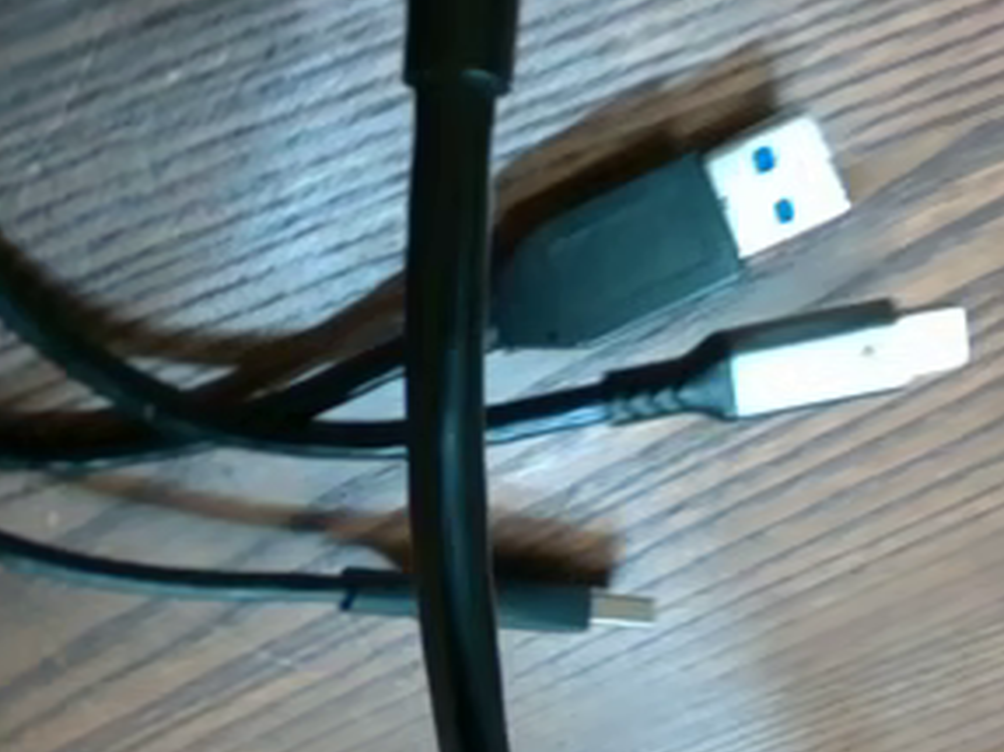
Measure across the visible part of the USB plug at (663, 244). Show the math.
Physical size ≈ 1.5 cm
Opposite edges: (636, 182), (688, 300)
Apparent size = √((688 − 636)² + (300 − 182)²) = 129 px
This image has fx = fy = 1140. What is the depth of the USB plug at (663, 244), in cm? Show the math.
Distance = focal length × physical size ÷ apparent size = 1140 × 1.5 ÷ 129 = 13.3 cm
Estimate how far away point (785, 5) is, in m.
0.119
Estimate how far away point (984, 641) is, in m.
0.233
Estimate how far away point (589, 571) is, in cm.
18.3
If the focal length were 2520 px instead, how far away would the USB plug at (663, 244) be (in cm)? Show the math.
Distance = focal length × physical size ÷ apparent size = 2520 × 1.5 ÷ 129 = 29.3 cm
